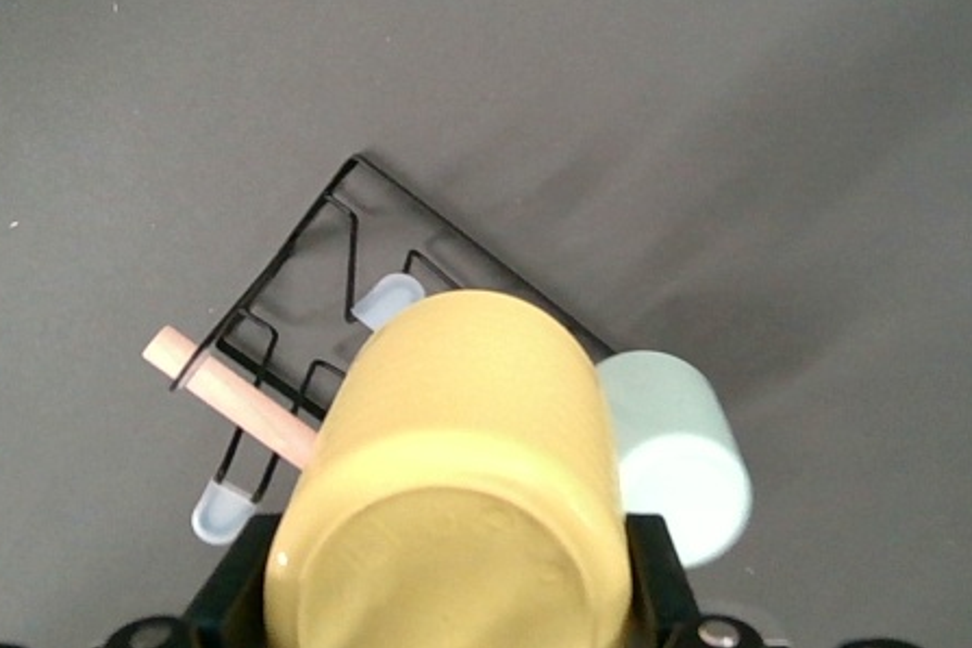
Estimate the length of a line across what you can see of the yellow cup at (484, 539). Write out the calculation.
True size ≈ 5.3 cm
Opposite edges: (275, 539), (622, 539)
Size in the image = 622 − 275 = 347 px
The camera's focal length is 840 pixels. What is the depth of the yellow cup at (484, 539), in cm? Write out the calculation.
Depth = focal length × true size ÷ size in the image = 840 × 5.3 ÷ 347 = 12.8 cm
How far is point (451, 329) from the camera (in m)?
0.16
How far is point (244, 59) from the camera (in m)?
0.42
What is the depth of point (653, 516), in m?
0.15
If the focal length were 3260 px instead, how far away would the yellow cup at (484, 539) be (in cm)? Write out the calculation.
Depth = focal length × true size ÷ size in the image = 3260 × 5.3 ÷ 347 = 49.8 cm
